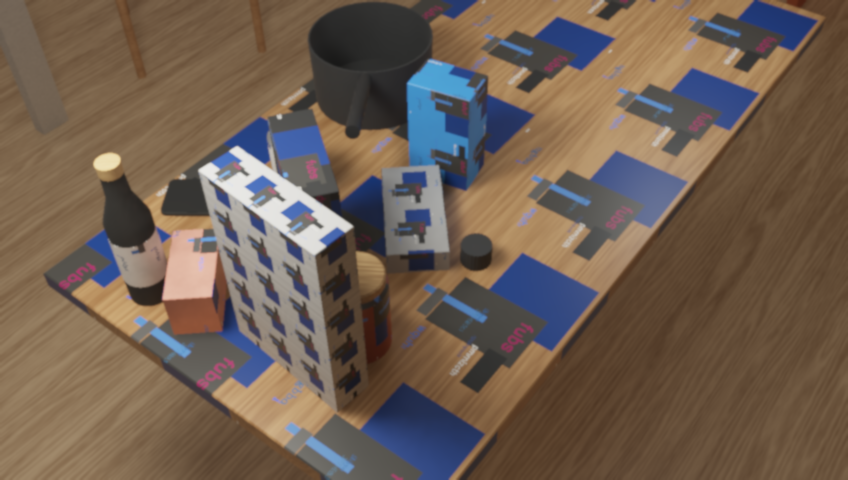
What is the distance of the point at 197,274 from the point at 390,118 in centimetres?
44.5

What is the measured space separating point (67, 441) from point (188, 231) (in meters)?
0.933

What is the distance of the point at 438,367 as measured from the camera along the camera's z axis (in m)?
1.125

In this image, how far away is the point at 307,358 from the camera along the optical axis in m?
1.047

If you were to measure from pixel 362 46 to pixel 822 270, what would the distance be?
4.367 feet

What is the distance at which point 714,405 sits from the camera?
6.358 feet

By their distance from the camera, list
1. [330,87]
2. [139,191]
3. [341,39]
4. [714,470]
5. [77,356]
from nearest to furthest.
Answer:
[330,87] → [341,39] → [714,470] → [77,356] → [139,191]

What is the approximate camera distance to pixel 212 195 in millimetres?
974

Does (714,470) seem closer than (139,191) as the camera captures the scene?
Yes

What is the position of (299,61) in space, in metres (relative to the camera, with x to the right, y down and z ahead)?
(-0.393, -0.563, 2.825)

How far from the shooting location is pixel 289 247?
907 millimetres

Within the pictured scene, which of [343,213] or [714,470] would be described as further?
[714,470]

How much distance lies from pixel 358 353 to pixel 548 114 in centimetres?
61.2

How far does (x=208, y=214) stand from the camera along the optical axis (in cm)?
130.8

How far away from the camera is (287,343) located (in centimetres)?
106.7

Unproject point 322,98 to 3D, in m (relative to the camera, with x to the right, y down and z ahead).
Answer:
(-0.164, -0.229, 1.449)

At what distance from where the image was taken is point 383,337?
3.626 ft
